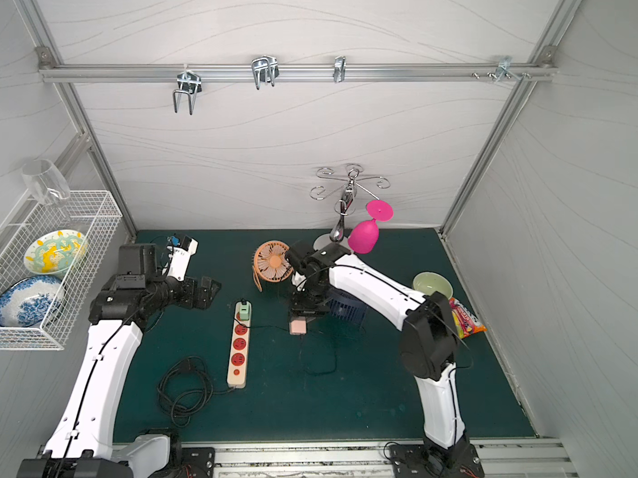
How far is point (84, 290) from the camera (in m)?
0.663
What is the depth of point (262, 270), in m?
1.021
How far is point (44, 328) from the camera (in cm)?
54.3
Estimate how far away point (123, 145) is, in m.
1.000
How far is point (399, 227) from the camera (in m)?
1.249
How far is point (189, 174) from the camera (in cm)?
107.8
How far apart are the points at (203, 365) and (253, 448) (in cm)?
24.3
